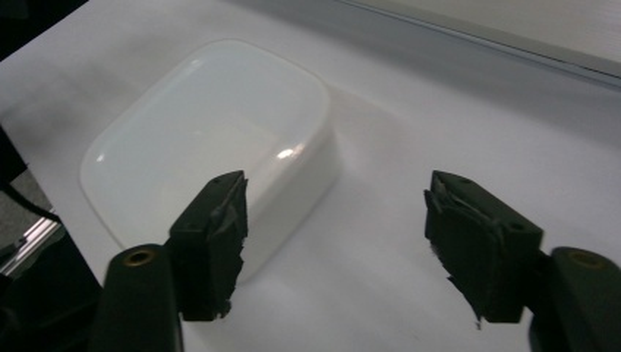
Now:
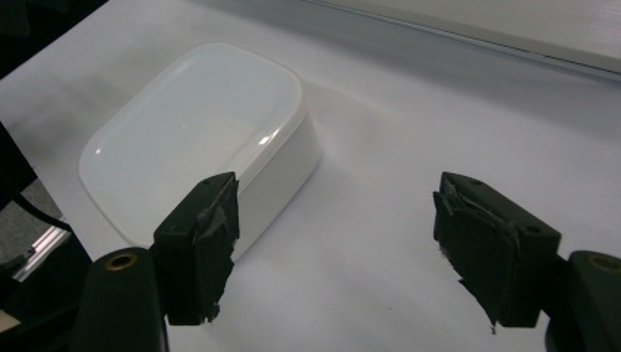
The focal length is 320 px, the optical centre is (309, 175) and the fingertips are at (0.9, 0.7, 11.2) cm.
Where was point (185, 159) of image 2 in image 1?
[197, 166]
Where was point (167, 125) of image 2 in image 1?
[178, 128]
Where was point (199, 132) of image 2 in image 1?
[213, 137]
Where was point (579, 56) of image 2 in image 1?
out of view
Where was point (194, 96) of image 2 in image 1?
[207, 96]
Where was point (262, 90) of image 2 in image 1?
[284, 93]
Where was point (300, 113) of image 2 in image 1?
[326, 122]
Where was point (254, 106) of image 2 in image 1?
[274, 111]
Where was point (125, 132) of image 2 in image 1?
[131, 134]
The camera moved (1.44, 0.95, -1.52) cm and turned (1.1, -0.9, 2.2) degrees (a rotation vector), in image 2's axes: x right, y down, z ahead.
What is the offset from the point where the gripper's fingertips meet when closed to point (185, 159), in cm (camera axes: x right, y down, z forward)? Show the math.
In image 1: (197, 166)
Lens distortion: small
With the camera's turn undone = (197, 166) rotated by (-1.1, 0.9, -2.2) degrees = (202, 176)
Disparity in x = 202 − 185 = 17 px
Pixels from centre = 202 − 309 = -107 px
Depth = (focal length × move right − pixels from centre × move ahead) / disparity = (320 × 1.44 − (-107) × (-1.52)) / 17 = (460.8 − 162.64) / 17 = 298.16 / 17 = 17.5 cm
Right of the camera = (x − centre x) × depth / focal length = (185 − 309) × 17.5 / 320 = -6.8 cm
Down from the camera = (y − centre y) × depth / focal length = (159 − 175) × 17.5 / 320 = -0.9 cm
Offset = (right, down, depth) − fingertips = (-6.8, -0.9, 17.5) − (0.9, 0.7, 11.2) = (-7.7, -1.6, 6.3) cm
Would closing now pinch that exact spot? no
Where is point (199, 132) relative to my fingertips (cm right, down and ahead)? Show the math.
In image 1: (213, 137)
Lens distortion: small
With the camera's turn undone = (213, 137) rotated by (-1.1, 0.9, -2.2) degrees = (217, 147)
Disparity in x = 217 − 199 = 18 px
Pixels from centre = 217 − 309 = -92 px
Depth = (focal length × move right − pixels from centre × move ahead) / disparity = (320 × 1.44 − (-92) × (-1.52)) / 18 = (460.8 − 139.84) / 18 = 320.96 / 18 = 17.8 cm
Right of the camera = (x − centre x) × depth / focal length = (199 − 309) × 17.8 / 320 = -6.1 cm
Down from the camera = (y − centre y) × depth / focal length = (132 − 175) × 17.8 / 320 = -2.4 cm
Offset = (right, down, depth) − fingertips = (-6.1, -2.4, 17.8) − (0.9, 0.7, 11.2) = (-7.0, -3.1, 6.6) cm
Would closing now pinch that exact spot? no
